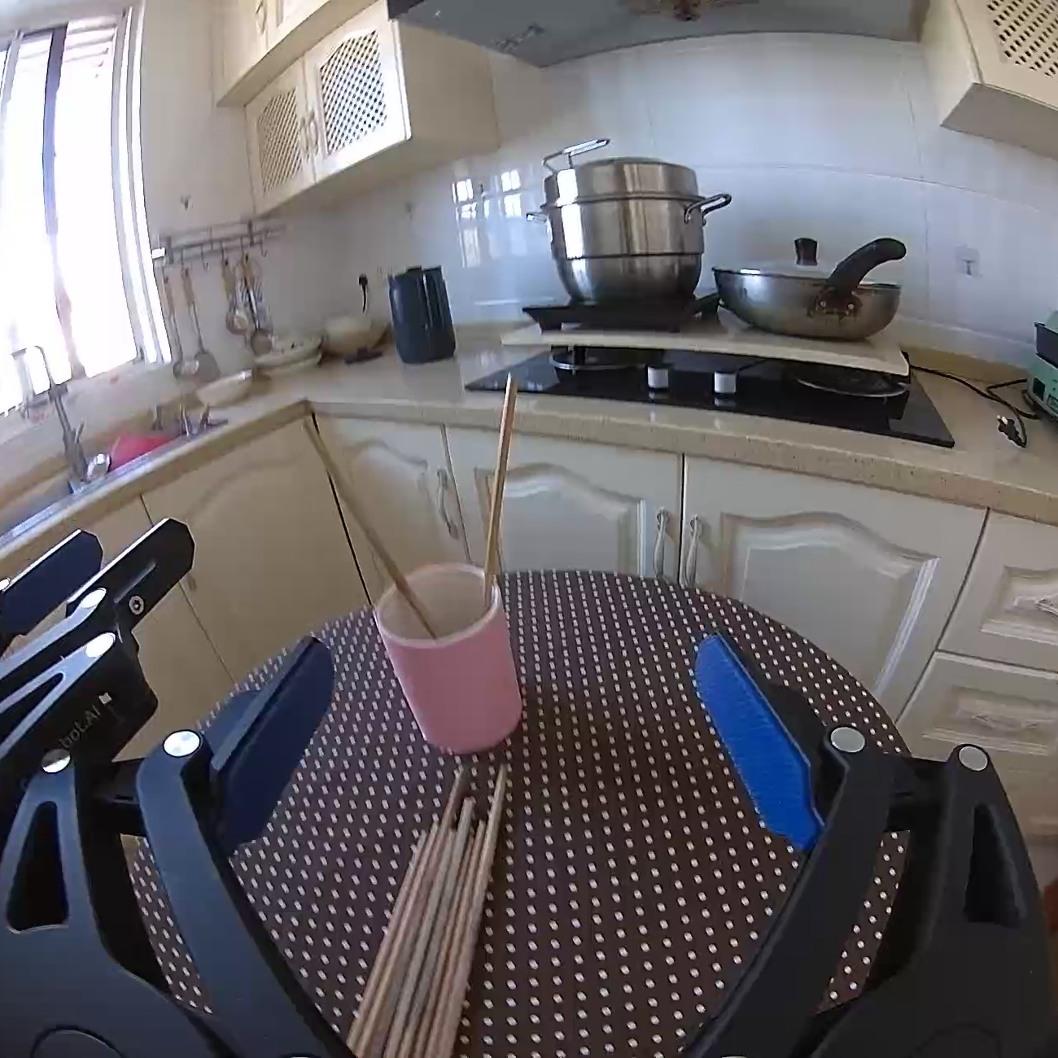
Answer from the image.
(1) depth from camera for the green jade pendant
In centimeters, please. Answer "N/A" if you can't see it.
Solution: N/A
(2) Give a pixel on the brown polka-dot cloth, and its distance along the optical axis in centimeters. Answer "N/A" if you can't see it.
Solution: (635, 733), 32 cm
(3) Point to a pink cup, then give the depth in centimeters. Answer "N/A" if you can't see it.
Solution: (452, 660), 29 cm
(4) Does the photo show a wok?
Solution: Yes.
